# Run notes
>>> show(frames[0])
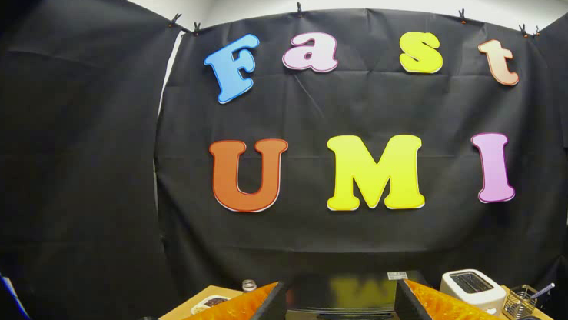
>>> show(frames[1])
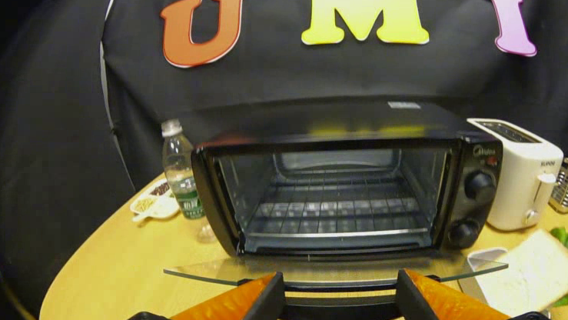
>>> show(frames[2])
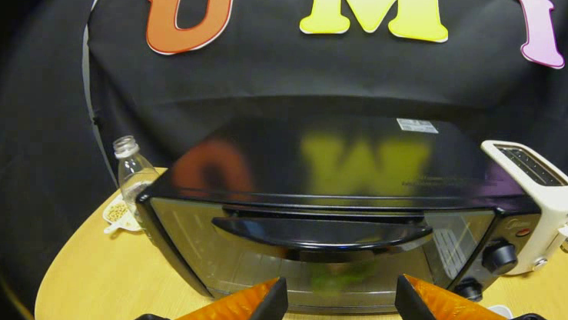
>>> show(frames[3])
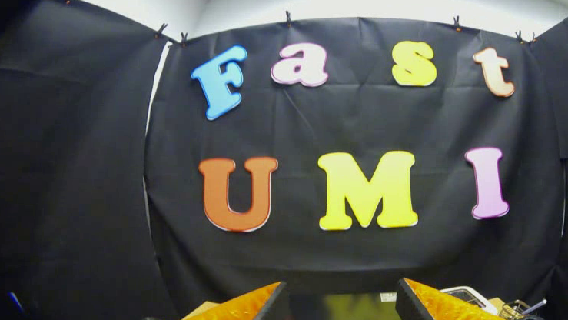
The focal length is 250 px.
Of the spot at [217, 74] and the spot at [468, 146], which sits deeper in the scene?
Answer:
The spot at [217, 74].
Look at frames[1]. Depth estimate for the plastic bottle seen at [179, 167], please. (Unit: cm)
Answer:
32.9 centimeters.
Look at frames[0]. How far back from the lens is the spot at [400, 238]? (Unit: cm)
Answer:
67.9 centimeters.
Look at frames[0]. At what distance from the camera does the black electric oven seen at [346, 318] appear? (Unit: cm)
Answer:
31.7 centimeters.
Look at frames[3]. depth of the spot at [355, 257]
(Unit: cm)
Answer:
69.3 centimeters.
